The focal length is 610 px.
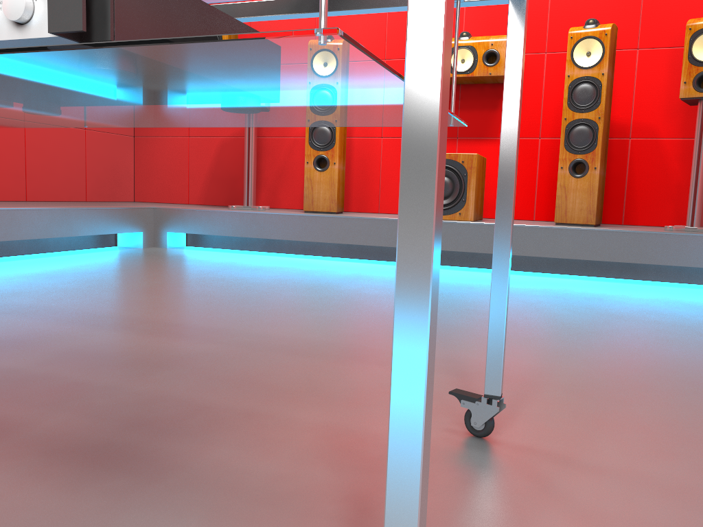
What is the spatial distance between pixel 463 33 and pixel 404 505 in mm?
3552

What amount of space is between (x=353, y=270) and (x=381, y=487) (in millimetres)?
2219

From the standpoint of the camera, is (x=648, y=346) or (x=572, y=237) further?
(x=572, y=237)

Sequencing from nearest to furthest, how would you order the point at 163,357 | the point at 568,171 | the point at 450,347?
the point at 163,357 → the point at 450,347 → the point at 568,171

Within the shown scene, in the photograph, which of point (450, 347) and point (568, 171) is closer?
point (450, 347)

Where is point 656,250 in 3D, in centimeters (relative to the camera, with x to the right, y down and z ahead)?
(141, -6, 281)

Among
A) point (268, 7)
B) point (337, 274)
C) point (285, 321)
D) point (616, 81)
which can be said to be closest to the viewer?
point (268, 7)

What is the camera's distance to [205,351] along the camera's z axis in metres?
1.39

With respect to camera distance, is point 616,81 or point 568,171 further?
point 616,81

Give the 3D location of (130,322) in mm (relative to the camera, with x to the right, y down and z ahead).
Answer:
(-604, 160, 1662)

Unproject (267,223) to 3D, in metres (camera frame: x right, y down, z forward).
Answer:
(-0.48, -0.23, 3.48)

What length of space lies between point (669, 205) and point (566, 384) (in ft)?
8.82

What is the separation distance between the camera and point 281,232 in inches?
136

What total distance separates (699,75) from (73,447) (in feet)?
10.2

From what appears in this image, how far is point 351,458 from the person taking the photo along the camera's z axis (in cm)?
86

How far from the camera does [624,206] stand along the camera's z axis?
356 centimetres

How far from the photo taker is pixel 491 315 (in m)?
0.91

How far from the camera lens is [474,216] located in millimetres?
3281

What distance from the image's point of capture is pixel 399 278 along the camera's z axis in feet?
1.32

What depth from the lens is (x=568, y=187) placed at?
3.17m

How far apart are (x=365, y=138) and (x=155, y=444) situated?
11.1 ft

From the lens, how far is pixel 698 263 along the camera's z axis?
9.03 feet

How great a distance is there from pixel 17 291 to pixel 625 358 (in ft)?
6.20
